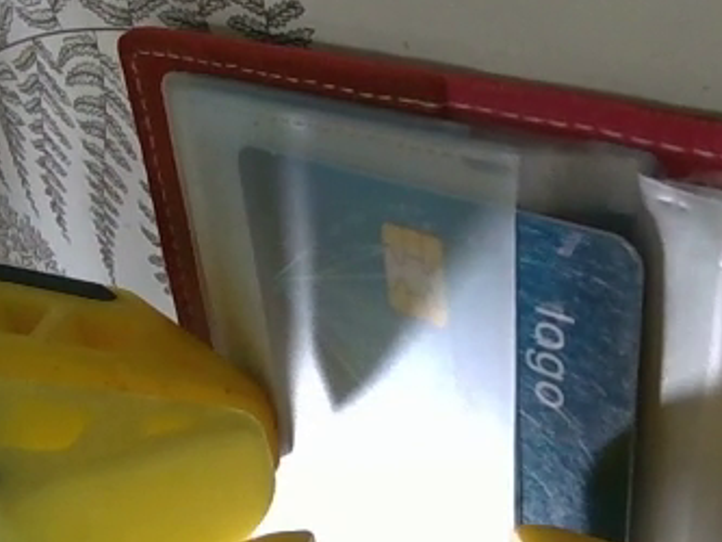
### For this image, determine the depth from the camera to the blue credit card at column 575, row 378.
Depth: 9.0cm.

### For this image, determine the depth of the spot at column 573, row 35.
Depth: 7.8cm.

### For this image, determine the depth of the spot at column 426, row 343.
Depth: 10.5cm.

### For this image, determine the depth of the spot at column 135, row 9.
Depth: 13.0cm.

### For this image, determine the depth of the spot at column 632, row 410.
Depth: 8.6cm.

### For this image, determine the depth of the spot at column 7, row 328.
Depth: 13.2cm.

